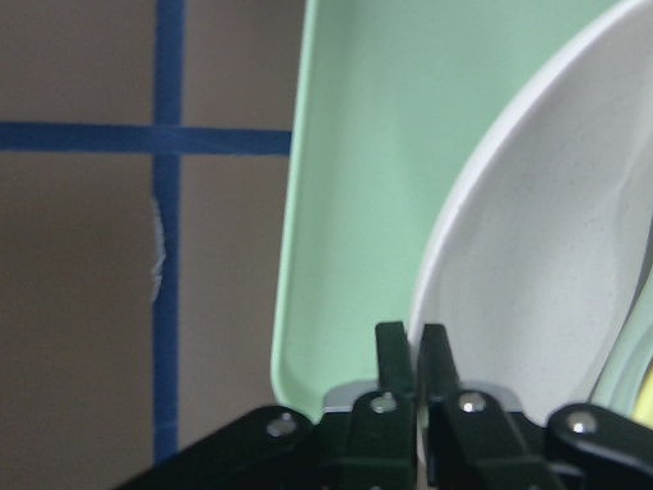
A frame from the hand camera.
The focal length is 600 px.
[INFO] greater camera distance (the spot at pixel (597, 103), the spot at pixel (92, 333)): the spot at pixel (92, 333)
[INFO] the spot at pixel (439, 192) distance from viewpoint: 24.1 centimeters
[INFO] the spot at pixel (79, 434) range from camera: 23.6 centimeters
